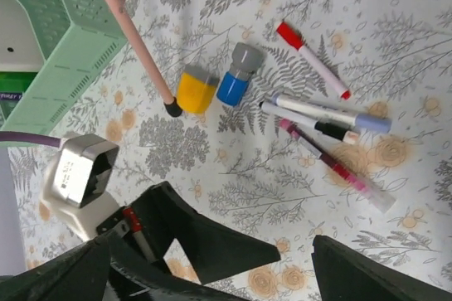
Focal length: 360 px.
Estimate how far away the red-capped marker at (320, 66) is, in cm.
37.4
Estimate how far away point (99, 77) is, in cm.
57.4
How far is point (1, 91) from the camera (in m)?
0.535
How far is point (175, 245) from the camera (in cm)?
51.9
